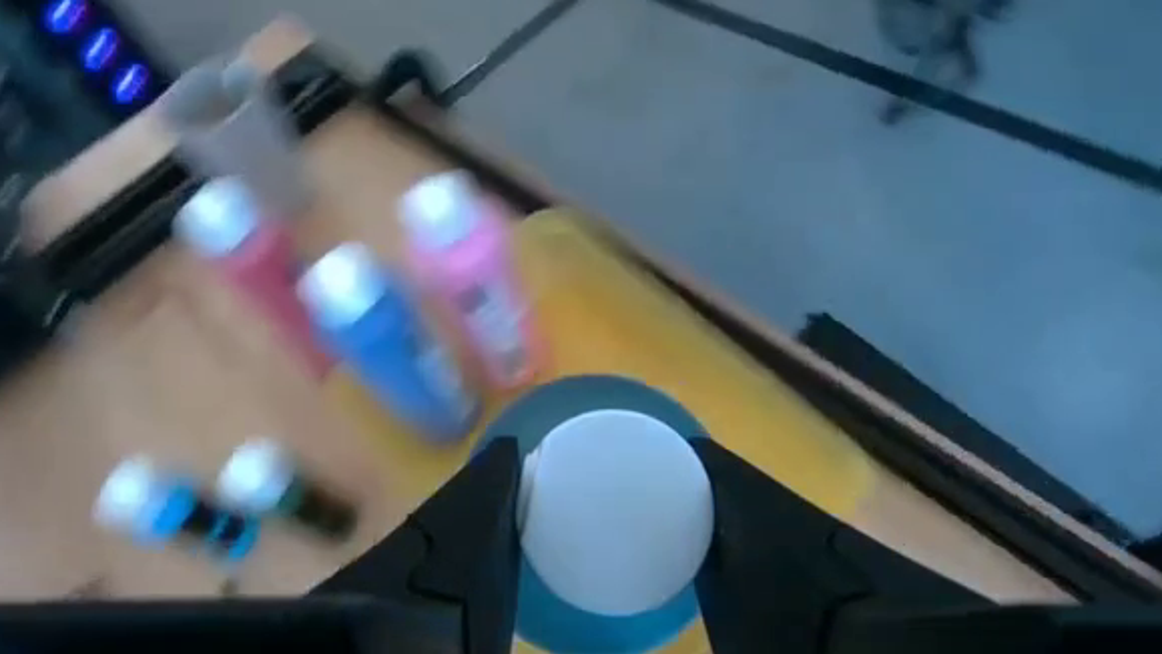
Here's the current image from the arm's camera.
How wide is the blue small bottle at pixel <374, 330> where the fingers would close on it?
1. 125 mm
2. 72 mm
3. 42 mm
3.
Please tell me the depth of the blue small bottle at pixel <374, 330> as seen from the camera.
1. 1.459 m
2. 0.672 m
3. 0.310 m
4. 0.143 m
3.
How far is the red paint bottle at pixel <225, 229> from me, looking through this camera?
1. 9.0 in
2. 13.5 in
2.
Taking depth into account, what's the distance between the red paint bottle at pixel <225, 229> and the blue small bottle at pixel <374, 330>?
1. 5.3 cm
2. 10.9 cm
2.
